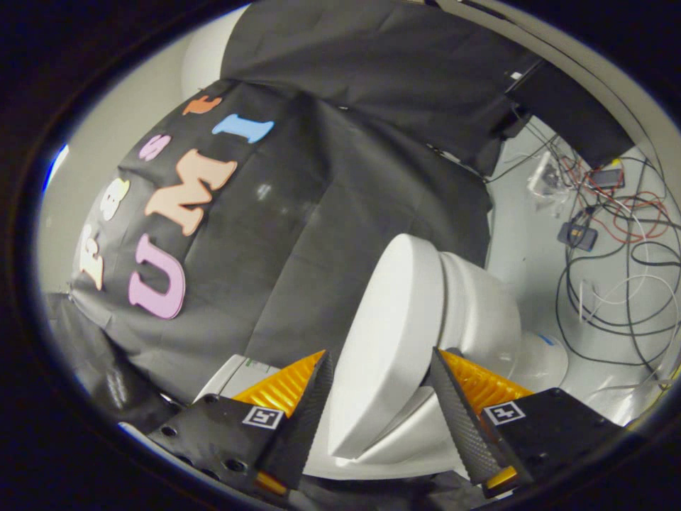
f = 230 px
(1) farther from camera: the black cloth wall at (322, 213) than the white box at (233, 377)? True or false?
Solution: True
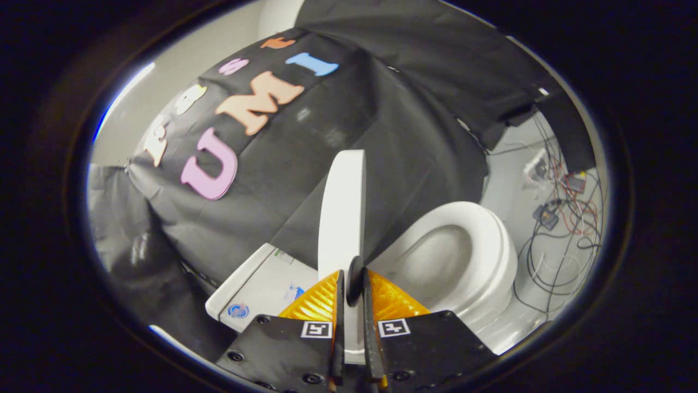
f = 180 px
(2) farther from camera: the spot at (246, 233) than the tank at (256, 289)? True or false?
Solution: True
